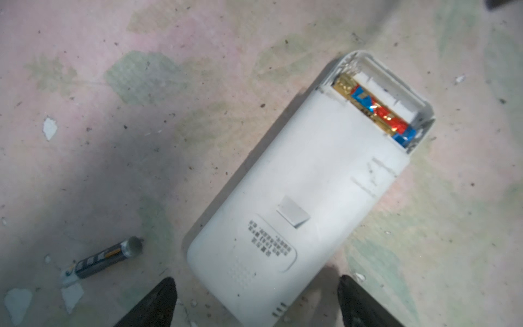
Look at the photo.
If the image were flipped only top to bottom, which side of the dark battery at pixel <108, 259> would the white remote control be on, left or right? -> Right
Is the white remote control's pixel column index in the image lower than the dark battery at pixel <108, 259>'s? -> No
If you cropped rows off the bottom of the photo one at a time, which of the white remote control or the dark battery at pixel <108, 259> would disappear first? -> The dark battery
